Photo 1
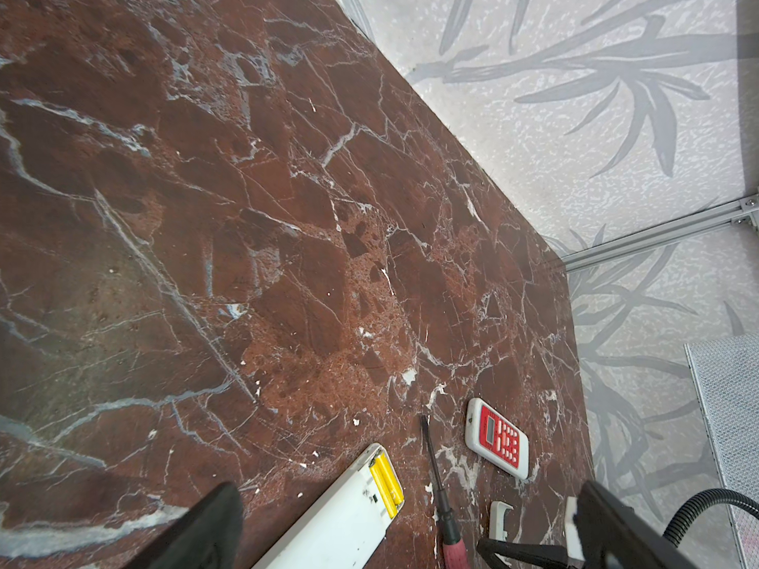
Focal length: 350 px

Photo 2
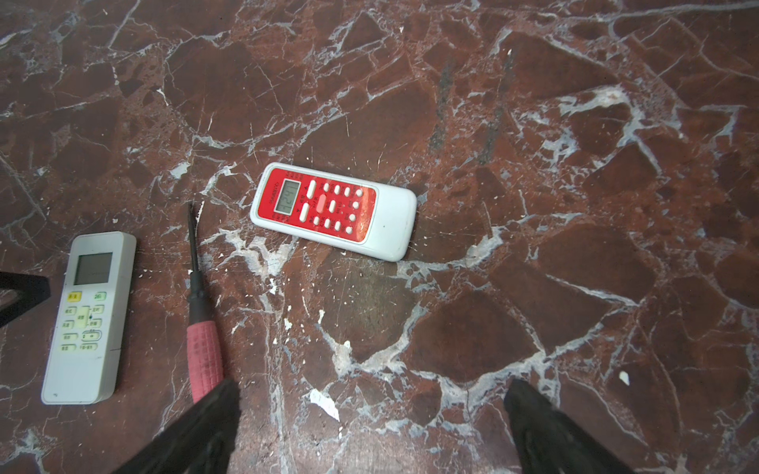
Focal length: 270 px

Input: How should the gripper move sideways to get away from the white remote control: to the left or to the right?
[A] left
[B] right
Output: B
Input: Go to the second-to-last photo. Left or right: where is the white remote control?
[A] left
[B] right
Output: B
